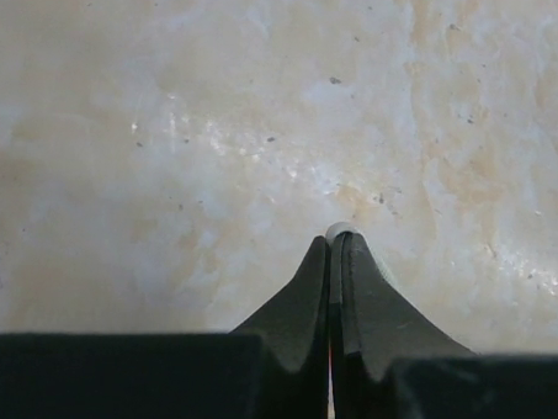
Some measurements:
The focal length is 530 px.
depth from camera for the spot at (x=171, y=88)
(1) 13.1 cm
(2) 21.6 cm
2
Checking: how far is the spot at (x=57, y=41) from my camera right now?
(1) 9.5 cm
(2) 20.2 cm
2
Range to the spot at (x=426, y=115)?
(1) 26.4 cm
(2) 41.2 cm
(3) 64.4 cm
1
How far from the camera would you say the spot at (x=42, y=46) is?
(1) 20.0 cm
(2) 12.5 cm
1
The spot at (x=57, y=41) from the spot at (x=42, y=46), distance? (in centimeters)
0.5 cm
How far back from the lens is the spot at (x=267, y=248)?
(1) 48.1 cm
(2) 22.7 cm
2
